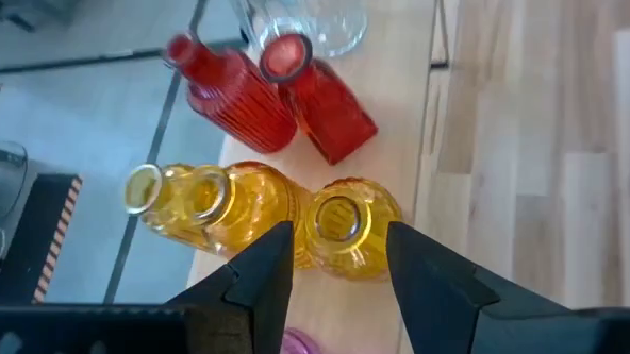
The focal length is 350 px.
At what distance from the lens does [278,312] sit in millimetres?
79

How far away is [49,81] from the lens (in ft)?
8.929

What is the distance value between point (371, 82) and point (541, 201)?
0.220 m

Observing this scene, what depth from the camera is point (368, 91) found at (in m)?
0.309

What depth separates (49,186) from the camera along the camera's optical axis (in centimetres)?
219.9

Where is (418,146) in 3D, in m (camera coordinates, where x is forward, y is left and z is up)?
(0.276, -0.083, 0.025)

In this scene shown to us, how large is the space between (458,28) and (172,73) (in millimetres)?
2031

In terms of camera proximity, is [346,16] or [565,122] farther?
[565,122]

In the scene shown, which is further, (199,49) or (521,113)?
(521,113)

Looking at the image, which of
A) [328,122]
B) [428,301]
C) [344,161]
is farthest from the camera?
[344,161]

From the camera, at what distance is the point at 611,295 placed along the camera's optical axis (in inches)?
12.31

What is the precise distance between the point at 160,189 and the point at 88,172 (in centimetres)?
233.8

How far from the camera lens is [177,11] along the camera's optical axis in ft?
7.628

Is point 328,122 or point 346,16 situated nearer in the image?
point 328,122

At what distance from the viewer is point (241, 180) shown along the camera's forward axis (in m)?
0.201

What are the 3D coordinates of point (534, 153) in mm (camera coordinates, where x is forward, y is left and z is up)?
(373, -239, 25)

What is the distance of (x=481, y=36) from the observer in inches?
17.28

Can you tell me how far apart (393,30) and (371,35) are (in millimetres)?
20

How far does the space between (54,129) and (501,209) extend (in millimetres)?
2981

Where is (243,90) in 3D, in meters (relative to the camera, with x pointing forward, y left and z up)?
(0.255, 0.053, 0.064)

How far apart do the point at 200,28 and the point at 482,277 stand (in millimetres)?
2419

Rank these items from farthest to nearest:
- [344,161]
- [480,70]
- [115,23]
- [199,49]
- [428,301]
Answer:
[115,23], [480,70], [344,161], [199,49], [428,301]

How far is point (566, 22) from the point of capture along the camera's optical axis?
0.401m
